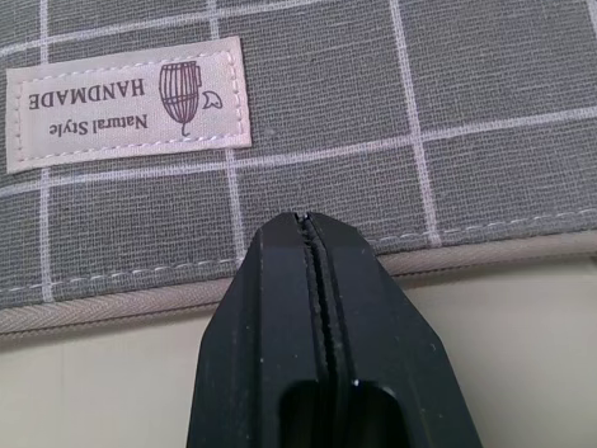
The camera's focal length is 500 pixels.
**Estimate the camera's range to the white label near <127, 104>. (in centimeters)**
Estimated at 11.0cm.

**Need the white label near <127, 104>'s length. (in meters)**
About 0.056m.

